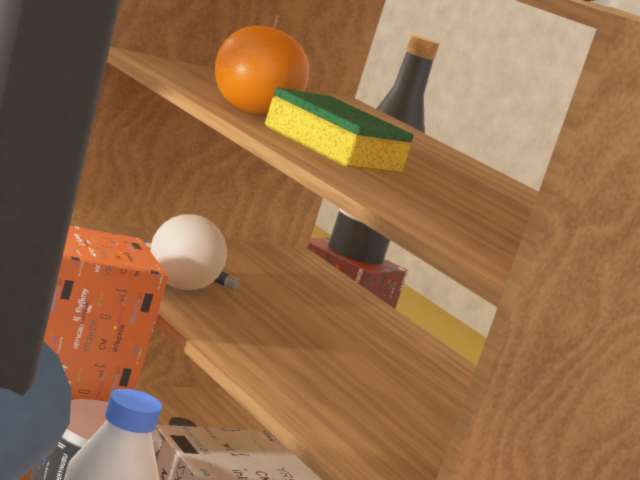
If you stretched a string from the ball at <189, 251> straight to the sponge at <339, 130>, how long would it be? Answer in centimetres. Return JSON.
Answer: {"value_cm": 16.8}
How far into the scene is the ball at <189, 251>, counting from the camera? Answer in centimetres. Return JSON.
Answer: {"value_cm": 97.7}
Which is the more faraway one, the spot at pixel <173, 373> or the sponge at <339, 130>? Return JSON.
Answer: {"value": "spot at pixel <173, 373>"}
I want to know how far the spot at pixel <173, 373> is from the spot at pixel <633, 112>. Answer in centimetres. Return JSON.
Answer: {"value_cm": 64.4}
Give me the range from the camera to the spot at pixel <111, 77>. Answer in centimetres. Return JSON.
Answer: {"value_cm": 107.0}
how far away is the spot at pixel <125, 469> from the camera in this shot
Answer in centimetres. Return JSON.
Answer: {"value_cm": 75.9}
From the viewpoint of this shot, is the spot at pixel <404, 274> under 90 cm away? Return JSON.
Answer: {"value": false}
